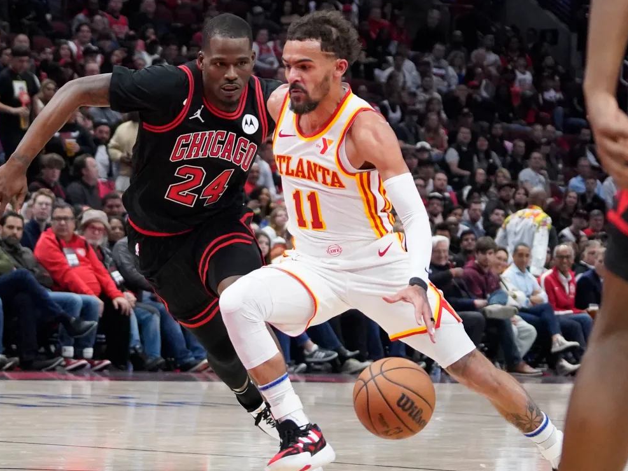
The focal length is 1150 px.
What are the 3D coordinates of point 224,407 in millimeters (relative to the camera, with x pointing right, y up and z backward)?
(-633, -1210, -8100)

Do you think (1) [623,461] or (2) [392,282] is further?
(2) [392,282]

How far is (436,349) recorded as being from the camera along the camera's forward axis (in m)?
4.74

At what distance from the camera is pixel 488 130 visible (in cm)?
1976

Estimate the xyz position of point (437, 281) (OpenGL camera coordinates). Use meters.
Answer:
(1.36, -0.51, -12.61)

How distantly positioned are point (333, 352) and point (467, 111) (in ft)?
25.4

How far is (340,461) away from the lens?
211 inches

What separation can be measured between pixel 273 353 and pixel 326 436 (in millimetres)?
1794

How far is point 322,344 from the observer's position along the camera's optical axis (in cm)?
1220

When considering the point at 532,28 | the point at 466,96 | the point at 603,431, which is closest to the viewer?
the point at 603,431

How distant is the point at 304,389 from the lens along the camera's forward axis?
9890mm

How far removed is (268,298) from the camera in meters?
4.82

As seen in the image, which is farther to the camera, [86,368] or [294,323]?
[86,368]

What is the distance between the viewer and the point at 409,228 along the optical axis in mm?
4677

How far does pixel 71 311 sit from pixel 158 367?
133cm

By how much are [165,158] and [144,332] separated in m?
5.93

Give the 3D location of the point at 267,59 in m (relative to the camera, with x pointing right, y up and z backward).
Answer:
(-0.70, 2.66, -17.34)

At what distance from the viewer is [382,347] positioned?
12.7m

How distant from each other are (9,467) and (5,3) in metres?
11.1

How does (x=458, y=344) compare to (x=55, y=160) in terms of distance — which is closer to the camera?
(x=458, y=344)

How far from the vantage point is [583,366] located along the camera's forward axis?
7.91ft

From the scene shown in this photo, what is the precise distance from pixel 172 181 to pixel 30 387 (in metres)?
3.90

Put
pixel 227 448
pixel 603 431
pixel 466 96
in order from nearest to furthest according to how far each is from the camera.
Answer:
pixel 603 431 < pixel 227 448 < pixel 466 96
